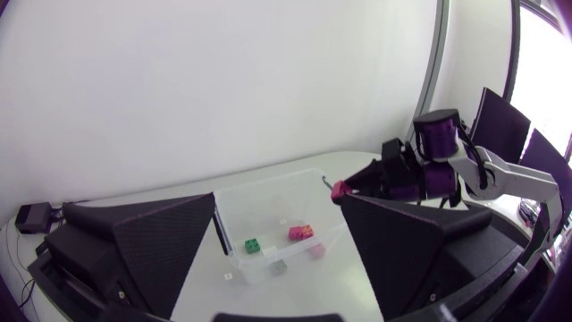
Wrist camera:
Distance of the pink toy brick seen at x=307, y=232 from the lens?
Its depth is about 20.2 inches.
